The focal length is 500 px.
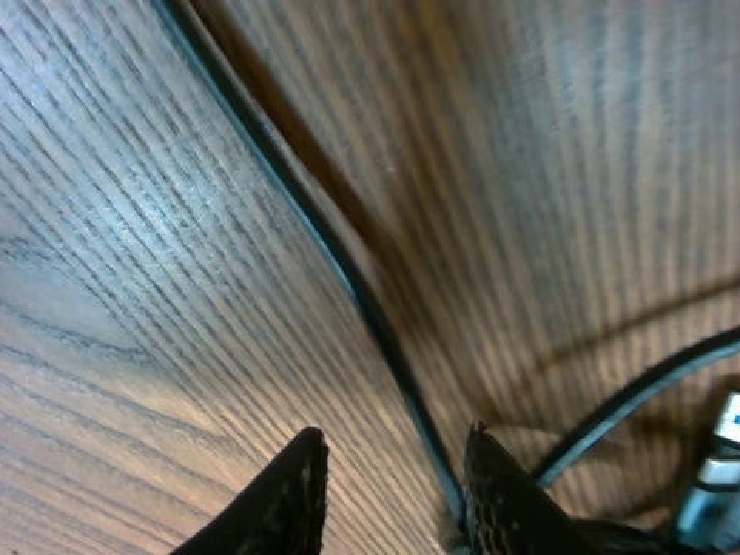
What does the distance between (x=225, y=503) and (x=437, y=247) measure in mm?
102

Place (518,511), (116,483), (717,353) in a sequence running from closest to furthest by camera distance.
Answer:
(518,511) → (717,353) → (116,483)

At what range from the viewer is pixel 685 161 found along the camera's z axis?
0.272 feet

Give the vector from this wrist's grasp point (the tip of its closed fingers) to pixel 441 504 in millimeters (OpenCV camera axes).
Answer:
(16, 33, 50)

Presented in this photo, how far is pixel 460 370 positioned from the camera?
0.113 metres

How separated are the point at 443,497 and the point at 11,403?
0.113m

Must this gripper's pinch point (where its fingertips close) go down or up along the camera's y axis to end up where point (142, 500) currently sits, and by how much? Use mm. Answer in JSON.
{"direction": "down", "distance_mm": 29}

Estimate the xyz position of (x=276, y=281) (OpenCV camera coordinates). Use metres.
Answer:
(-0.018, 0.001, 0.100)

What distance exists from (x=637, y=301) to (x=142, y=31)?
0.101 metres

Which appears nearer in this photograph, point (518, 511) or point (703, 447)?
point (518, 511)

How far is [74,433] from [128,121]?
0.086 metres

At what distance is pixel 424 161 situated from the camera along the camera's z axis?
8.5 centimetres

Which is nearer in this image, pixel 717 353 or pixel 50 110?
pixel 50 110

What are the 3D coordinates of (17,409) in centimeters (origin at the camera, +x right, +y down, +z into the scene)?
(-8.3, 3.1, 12.3)

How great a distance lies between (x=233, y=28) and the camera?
2.91 inches

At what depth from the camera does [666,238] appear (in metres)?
0.092

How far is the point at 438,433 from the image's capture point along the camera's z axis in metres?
0.126

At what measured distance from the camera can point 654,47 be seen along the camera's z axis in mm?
73

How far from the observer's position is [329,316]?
0.344 feet

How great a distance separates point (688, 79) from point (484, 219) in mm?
39

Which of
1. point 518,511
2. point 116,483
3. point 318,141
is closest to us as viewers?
point 518,511

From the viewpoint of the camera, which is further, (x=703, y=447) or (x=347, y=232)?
(x=703, y=447)

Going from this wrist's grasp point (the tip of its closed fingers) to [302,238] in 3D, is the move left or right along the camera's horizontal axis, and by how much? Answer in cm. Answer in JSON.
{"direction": "left", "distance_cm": 1.8}

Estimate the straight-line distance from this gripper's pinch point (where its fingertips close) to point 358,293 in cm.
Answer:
3.2

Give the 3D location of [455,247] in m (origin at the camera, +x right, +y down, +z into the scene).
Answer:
(0.016, -0.006, 0.094)

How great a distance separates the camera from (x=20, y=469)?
0.137 metres

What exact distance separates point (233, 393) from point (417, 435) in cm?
4.6
